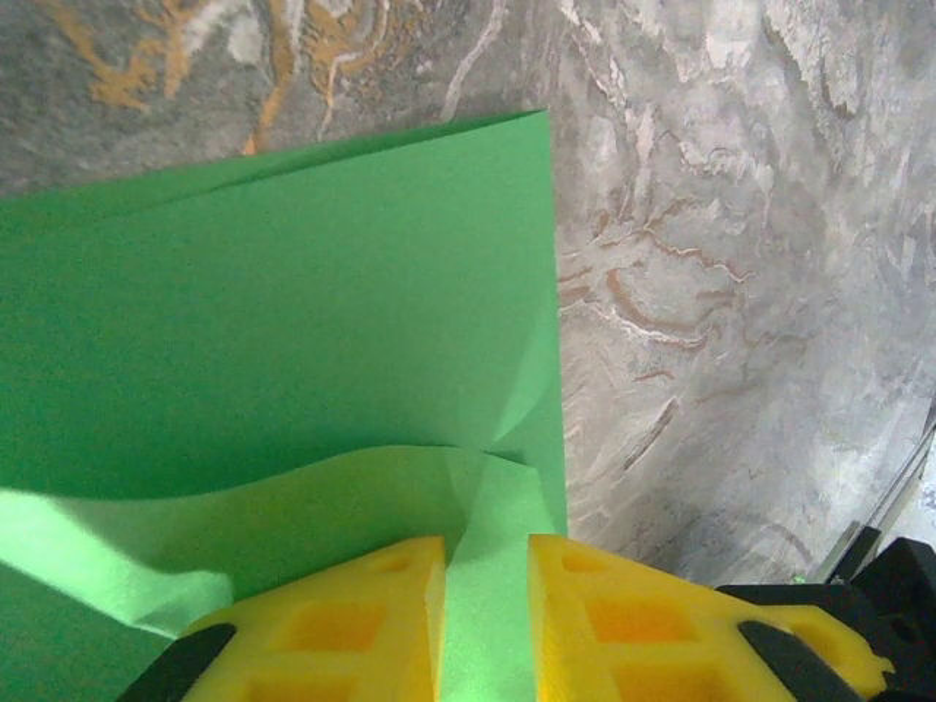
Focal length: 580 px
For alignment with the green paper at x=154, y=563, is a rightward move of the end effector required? Nope.
